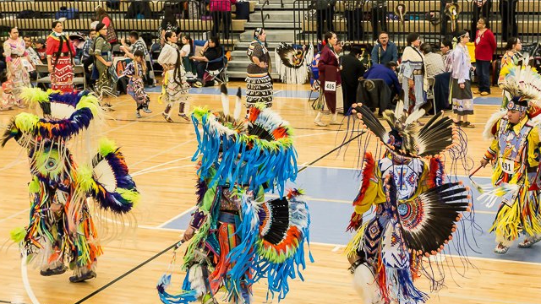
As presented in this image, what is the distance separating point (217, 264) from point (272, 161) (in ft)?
2.58

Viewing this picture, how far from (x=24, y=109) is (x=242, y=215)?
34.7 ft

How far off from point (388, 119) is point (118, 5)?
1529 centimetres

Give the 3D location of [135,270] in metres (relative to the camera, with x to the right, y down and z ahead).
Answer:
(-1.14, 1.01, 6.29)

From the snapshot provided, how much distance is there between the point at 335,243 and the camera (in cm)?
685

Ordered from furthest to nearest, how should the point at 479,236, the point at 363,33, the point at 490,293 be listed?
1. the point at 363,33
2. the point at 479,236
3. the point at 490,293

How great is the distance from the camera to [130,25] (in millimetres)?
18714

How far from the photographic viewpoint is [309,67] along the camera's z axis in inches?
641

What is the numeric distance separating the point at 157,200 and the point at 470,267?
320 cm

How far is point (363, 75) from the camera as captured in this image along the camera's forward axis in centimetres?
1267

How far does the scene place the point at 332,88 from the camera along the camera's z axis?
1227cm

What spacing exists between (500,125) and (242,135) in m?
2.79

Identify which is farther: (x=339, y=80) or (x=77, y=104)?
(x=339, y=80)

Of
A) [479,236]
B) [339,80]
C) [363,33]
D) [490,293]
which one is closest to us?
[490,293]

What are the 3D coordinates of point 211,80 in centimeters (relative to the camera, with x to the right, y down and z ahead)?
(-130, -158, 1648)

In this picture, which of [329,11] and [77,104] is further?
[329,11]

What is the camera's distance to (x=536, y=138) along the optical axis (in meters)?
6.30

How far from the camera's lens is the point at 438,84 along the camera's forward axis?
41.0 feet

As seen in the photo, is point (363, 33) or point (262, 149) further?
point (363, 33)

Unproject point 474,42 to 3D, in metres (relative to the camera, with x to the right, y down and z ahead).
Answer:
(4.09, -2.19, 14.80)

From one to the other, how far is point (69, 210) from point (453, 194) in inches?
116

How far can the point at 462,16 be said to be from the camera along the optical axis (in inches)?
606

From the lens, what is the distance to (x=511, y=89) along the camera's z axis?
625 cm
